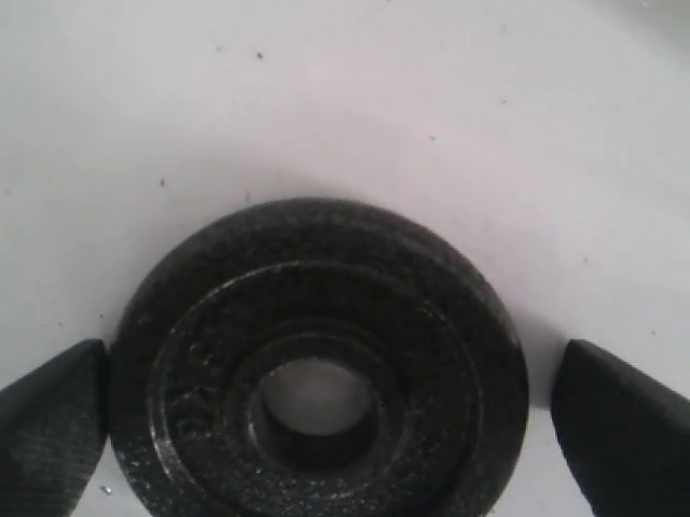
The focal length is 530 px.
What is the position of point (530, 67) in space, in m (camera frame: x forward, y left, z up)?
(0.109, -0.038, 0.034)

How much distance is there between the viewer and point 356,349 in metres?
0.110

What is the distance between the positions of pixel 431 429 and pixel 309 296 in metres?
0.039

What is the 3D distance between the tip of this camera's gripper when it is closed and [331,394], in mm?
6

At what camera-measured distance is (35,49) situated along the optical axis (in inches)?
4.26

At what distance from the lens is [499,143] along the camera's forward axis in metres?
0.113

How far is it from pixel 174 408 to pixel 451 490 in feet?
0.204

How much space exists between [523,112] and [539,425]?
0.243 ft

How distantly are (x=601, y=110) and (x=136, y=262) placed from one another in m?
0.105

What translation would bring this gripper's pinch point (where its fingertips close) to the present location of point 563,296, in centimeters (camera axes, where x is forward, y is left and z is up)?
(0.1, -5.0, 1.8)

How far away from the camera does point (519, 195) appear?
115mm

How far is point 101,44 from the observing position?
108 millimetres

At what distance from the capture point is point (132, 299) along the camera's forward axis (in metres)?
0.112

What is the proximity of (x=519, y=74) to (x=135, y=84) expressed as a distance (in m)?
0.079

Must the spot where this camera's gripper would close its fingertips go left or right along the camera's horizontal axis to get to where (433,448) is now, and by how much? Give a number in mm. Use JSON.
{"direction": "right", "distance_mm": 20}

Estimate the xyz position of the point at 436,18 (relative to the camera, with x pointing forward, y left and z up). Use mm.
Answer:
(107, -19, 44)

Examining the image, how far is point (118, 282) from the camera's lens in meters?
0.120

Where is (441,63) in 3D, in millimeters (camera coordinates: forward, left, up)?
(109, -20, 35)

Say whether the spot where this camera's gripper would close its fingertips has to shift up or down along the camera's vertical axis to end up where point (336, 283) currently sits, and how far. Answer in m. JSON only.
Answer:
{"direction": "up", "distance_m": 0.022}

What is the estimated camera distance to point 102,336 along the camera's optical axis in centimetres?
12.2

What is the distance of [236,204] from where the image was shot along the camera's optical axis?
11.6 cm

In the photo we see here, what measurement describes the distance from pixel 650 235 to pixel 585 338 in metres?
0.027
